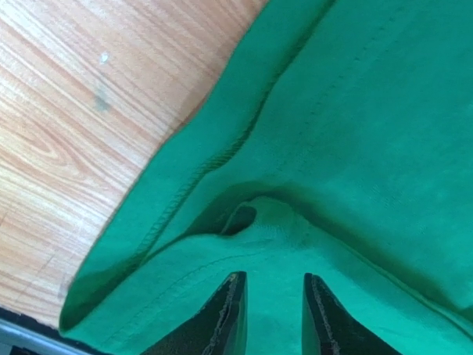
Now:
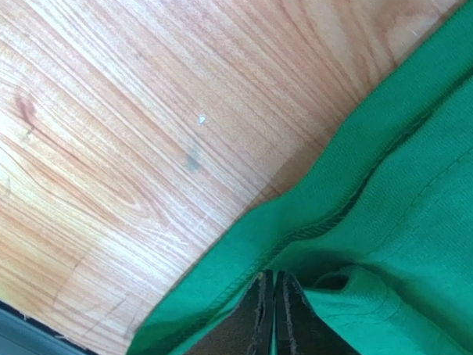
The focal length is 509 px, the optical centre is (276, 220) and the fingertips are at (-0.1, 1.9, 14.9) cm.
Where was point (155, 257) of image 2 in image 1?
[78, 206]
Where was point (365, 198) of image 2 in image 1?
[264, 119]
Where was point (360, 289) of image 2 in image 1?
[269, 220]
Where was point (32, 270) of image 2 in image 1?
out of view
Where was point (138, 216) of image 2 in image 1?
[55, 164]
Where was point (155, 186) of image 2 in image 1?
[68, 131]
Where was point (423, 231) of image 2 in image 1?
[321, 148]
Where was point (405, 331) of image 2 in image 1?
[318, 252]
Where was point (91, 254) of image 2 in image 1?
[14, 210]
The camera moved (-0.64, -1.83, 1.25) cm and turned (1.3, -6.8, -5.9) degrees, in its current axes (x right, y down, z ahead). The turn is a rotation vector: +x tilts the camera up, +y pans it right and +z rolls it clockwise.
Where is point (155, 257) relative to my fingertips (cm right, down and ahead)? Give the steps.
Match in image 1: (78, 206)
Lens distortion: small
Without the rotation = (78, 206) rotated by (-1.3, 6.8, 5.9) degrees = (147, 201)
Disparity in y = 201 − 257 = -56 px
Pixels from centre = 201 − 220 = -19 px
Depth = (focal length × move down − pixels from centre × move ahead) ÷ disparity = (509 × (-1.83) − (-19) × 1.25) ÷ (-56) = (-931.47 − (-23.75)) ÷ (-56) = -907.72 ÷ (-56) = 16.2 cm
Right of the camera = (x − centre x) × depth ÷ focal length = (155 − 276) × 16.2 ÷ 509 = -3.9 cm
Down from the camera = (y − centre y) × depth ÷ focal length = (257 − 220) × 16.2 ÷ 509 = 1.2 cm
From the fingertips = (right, down, depth) − fingertips = (-3.9, 1.2, 16.2) − (-0.1, 1.9, 14.9) = (-3.8, -0.7, 1.3) cm
Between the fingers? maybe
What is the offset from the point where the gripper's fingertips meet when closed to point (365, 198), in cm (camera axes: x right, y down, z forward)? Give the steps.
Match in image 1: (264, 119)
Lens distortion: small
Without the rotation = (264, 119) rotated by (-1.3, 6.8, 5.9) degrees = (334, 133)
Disparity in y = 133 − 198 = -65 px
Pixels from centre = 133 − 220 = -87 px
Depth = (focal length × move down − pixels from centre × move ahead) ÷ disparity = (509 × (-1.83) − (-87) × 1.25) ÷ (-65) = (-931.47 − (-108.75)) ÷ (-65) = -822.72 ÷ (-65) = 12.7 cm
Right of the camera = (x − centre x) × depth ÷ focal length = (365 − 276) × 12.7 ÷ 509 = 2.2 cm
Down from the camera = (y − centre y) × depth ÷ focal length = (198 − 220) × 12.7 ÷ 509 = -0.5 cm
From the fingertips = (right, down, depth) − fingertips = (2.2, -0.5, 12.7) − (-0.1, 1.9, 14.9) = (2.3, -2.4, -2.2) cm
Between the fingers? no
